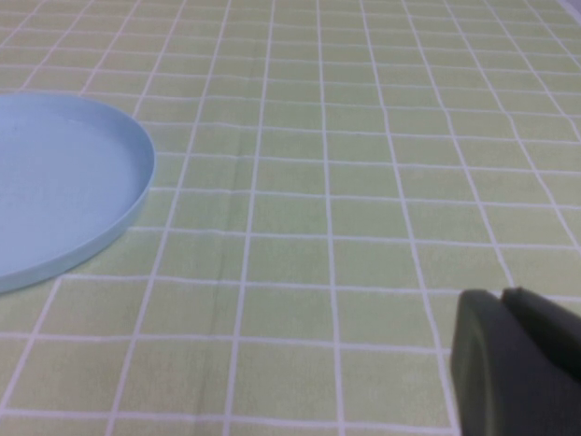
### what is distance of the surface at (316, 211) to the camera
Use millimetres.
Around 366 mm.

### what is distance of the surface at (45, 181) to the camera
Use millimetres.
Around 376 mm.

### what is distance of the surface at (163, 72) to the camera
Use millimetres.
Around 515 mm.

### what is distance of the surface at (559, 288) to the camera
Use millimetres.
Around 323 mm.

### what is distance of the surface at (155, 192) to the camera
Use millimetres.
Around 372 mm.

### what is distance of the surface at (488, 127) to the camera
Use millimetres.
Around 460 mm.

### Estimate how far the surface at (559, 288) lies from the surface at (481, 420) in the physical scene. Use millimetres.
Around 251 mm.

